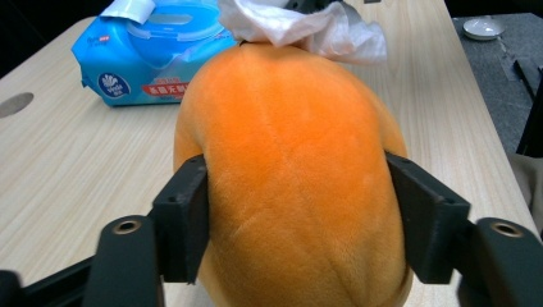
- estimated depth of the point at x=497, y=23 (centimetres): 131.2
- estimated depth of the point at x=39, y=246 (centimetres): 20.6
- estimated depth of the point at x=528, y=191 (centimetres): 27.5
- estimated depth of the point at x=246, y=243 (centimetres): 6.9
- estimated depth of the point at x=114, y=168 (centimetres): 24.5
